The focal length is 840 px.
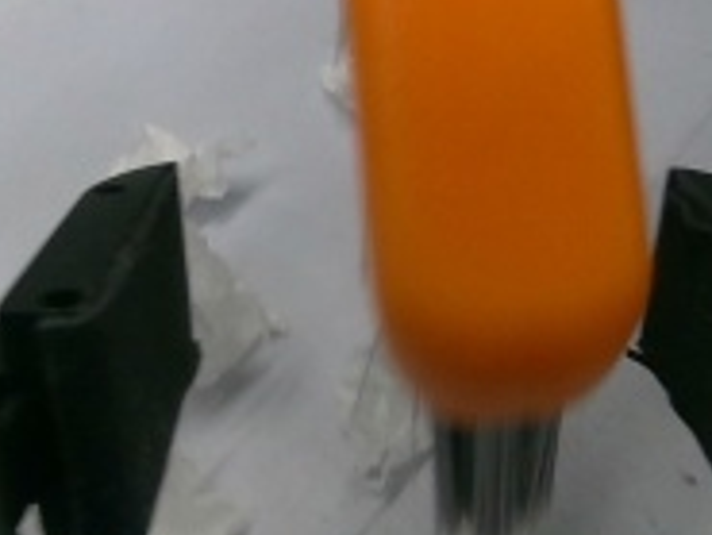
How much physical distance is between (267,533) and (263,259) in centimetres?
7.7

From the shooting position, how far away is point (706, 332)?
0.319 ft

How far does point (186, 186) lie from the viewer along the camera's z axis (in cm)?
23.5

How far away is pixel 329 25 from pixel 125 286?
0.225m

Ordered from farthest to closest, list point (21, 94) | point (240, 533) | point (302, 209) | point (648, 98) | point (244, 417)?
point (21, 94)
point (648, 98)
point (302, 209)
point (244, 417)
point (240, 533)

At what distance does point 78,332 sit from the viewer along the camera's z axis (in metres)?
0.078

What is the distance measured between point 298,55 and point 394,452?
155mm

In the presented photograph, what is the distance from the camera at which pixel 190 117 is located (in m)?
0.267

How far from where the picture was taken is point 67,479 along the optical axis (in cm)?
8.3

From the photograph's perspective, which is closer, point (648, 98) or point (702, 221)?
point (702, 221)

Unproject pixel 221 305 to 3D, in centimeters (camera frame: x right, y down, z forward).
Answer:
(-3.2, 0.9, 19.7)

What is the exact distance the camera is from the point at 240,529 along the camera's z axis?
17.0 centimetres

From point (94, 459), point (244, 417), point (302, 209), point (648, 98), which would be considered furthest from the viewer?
point (648, 98)

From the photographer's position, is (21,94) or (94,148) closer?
(94,148)

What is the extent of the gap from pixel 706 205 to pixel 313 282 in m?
0.128

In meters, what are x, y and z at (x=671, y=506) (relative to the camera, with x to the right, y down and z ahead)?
(0.065, 0.049, 0.167)

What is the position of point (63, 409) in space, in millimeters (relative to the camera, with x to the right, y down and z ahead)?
(-28, 14, 81)

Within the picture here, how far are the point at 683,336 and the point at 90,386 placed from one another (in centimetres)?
7.0

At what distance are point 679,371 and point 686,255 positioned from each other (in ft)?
0.049

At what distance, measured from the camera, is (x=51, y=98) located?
0.920 feet

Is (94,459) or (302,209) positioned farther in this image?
(302,209)

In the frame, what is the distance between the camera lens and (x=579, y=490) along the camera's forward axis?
17.1 centimetres

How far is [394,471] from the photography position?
177 millimetres
